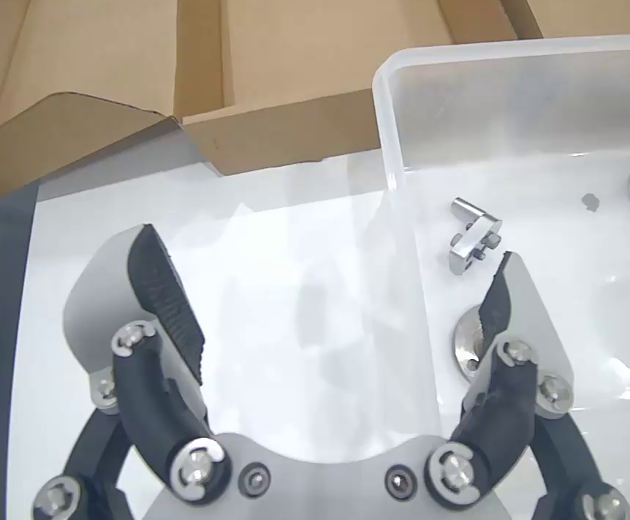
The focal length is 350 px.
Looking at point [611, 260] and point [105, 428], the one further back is point [611, 260].
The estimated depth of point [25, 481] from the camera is twenty-three centimetres.
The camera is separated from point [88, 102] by eighteen centimetres.
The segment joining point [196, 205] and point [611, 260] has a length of thirty centimetres.
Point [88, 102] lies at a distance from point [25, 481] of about twenty-six centimetres.
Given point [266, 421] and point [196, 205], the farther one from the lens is point [196, 205].
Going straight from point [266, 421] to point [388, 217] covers sixteen centimetres.
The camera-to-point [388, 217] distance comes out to twenty-five centimetres.
